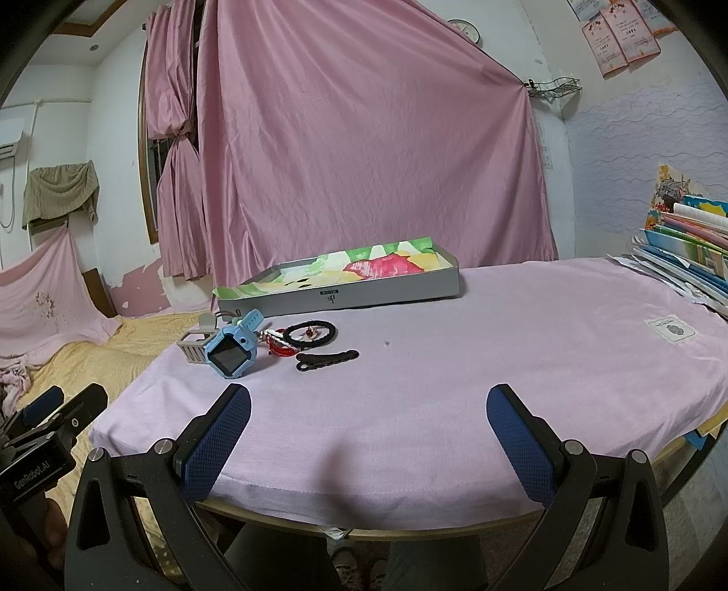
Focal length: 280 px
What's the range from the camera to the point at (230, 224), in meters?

Maybe 1.104 m.

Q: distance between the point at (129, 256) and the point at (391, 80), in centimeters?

Approximately 214.3 cm.

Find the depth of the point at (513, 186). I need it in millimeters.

Depth: 1019 mm.

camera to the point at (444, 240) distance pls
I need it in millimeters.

Its depth is about 1132 mm.

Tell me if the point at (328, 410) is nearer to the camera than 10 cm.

Nope.

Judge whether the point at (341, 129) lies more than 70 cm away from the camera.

Yep.

